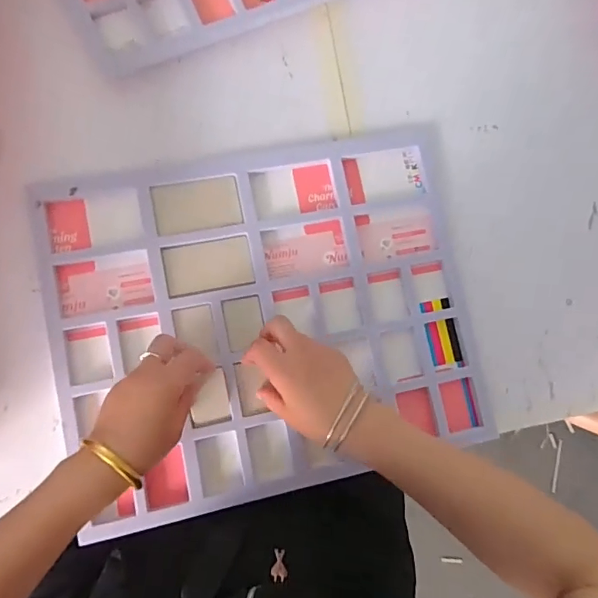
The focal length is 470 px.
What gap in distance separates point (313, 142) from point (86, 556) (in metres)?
0.494

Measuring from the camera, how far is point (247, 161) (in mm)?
504

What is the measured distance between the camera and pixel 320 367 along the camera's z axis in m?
0.413

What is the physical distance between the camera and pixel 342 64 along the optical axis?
540 mm

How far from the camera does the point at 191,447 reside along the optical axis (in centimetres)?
45.9

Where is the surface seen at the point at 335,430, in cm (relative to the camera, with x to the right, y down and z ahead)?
(3.1, 11.0, 39.2)

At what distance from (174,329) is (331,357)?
0.165 metres

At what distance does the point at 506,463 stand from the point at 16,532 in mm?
1252

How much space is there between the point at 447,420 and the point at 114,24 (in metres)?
0.545

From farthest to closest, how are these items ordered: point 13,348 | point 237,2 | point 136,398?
point 237,2
point 13,348
point 136,398

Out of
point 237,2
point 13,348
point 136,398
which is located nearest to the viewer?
point 136,398

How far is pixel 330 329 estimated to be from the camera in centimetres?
49.4

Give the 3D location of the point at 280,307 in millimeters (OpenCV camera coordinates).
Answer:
(-19, 9, 492)

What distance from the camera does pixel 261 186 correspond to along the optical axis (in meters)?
0.506

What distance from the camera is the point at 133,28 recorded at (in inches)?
19.59

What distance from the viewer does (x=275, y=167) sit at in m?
0.510

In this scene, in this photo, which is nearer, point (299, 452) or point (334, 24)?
point (299, 452)

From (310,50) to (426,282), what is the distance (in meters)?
0.294

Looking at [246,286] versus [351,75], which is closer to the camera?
[246,286]

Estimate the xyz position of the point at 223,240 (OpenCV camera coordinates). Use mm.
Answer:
(-79, -62, 495)

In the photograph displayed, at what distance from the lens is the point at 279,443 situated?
47.4 centimetres

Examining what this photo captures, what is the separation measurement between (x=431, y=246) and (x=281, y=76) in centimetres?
25.5

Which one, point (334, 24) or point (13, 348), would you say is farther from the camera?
point (334, 24)
